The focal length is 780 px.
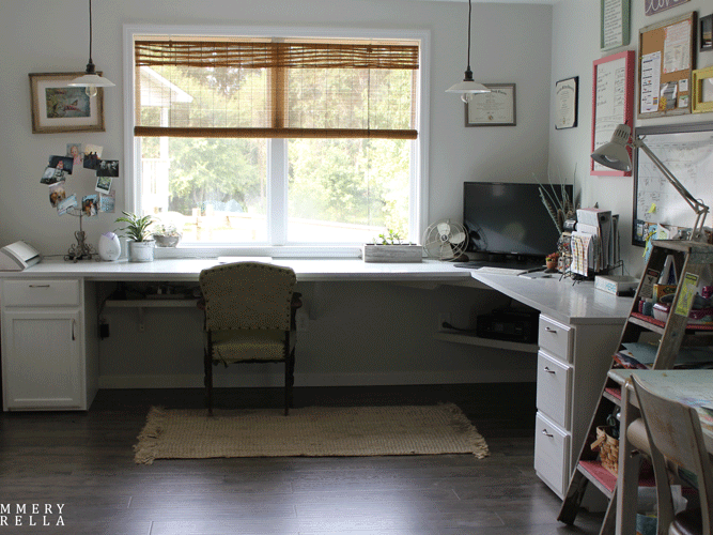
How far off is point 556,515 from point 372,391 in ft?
5.89

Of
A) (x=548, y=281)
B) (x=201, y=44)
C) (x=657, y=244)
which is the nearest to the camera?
(x=657, y=244)

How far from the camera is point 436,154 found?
15.7ft

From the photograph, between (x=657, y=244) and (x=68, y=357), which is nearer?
(x=657, y=244)

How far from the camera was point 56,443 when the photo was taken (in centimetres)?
378

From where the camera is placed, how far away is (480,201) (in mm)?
4648

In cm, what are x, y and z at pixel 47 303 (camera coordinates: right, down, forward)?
(-164, 19, 412)

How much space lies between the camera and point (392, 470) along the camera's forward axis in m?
3.54

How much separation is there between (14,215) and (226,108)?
1380mm

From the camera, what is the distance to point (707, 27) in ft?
10.1

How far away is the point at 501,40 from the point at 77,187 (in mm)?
2684

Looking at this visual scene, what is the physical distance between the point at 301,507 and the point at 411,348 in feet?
6.26

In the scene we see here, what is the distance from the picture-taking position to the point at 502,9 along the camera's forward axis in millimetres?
4745

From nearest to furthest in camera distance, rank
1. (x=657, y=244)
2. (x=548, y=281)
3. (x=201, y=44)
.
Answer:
(x=657, y=244) < (x=548, y=281) < (x=201, y=44)

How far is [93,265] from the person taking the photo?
14.2 ft

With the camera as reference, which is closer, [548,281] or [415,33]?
[548,281]

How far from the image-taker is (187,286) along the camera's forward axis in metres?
4.67

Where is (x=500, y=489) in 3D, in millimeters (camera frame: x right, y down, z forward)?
(611, 939, 3329)

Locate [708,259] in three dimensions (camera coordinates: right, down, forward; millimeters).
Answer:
(1182, -27, 2659)

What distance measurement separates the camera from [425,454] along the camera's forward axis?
372 centimetres

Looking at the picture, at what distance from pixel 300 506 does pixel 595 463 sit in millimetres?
1157

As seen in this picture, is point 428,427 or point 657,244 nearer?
point 657,244

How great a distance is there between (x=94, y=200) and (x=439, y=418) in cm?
234
